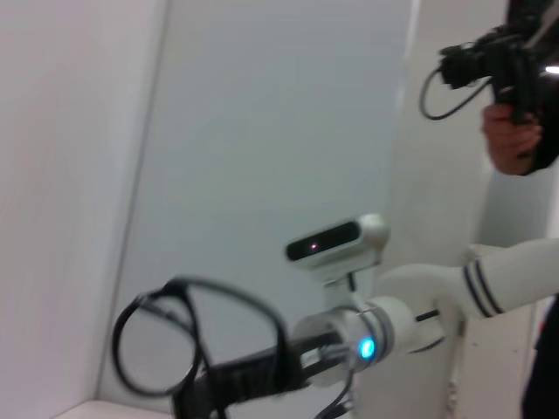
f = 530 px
distance camera the surface at (403,360)
Don't use digits.
=> One thousand eight hundred ninety-five millimetres
How far away from the viewer does the surface at (471,20) sit? Don't use digits.
=> Two thousand thirty-nine millimetres
Give the range difference of the surface at (474,150) relative to the surface at (360,182). Don't use digits.
=> One thousand two hundred fifty-one millimetres
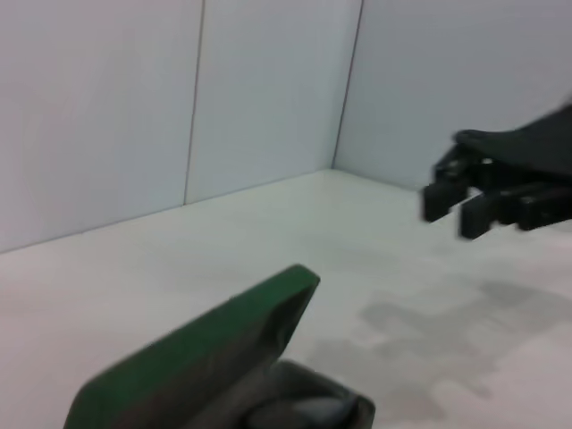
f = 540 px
distance camera the case lid at (206,344)
Don't use digits.
=> Two hundred seventeen millimetres
How far away from the viewer does the surface at (551,256) sit? Don't use digits.
=> Six hundred sixty-nine millimetres
Give the range difference of the surface at (34,121) relative to the surface at (229,344). Don't use digits.
=> One hundred ninety-three millimetres
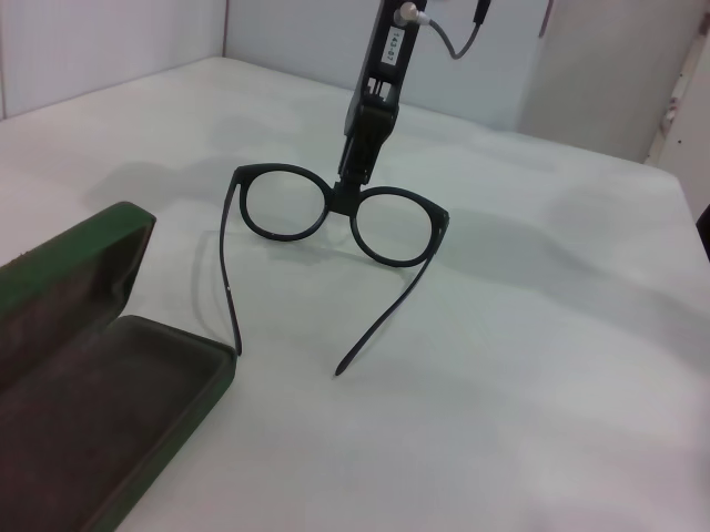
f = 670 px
distance camera the surface at (188,387)
Don't use digits.
=> Three hundred five millimetres
How far away from the viewer does the surface at (705,28) sit? Don't use digits.
=> One thousand seven hundred seventy-three millimetres
Give the range difference of the surface at (452,78) relative to the surface at (184,416). Don't use digits.
=> Five hundred forty-four millimetres
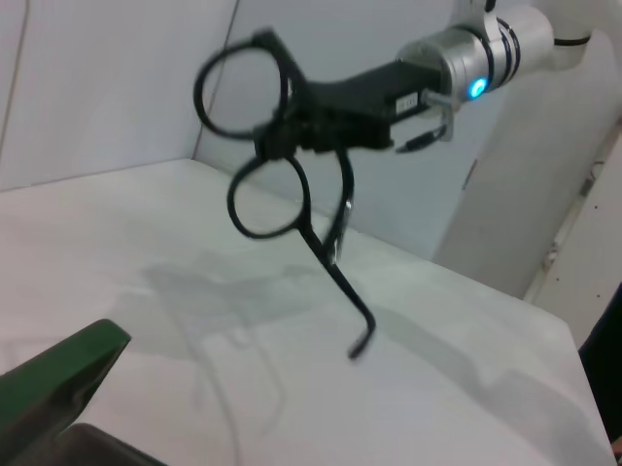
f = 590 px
distance camera the surface at (228,70)
Don't use digits.
=> Eight hundred seventy-three millimetres
How far away from the viewer does the surface at (430,435) sit? Don't use digits.
=> Four hundred thirty-five millimetres
Give the range difference of the surface at (421,363) relative to the surface at (390,410). Don't use digits.
=> Eighty-nine millimetres
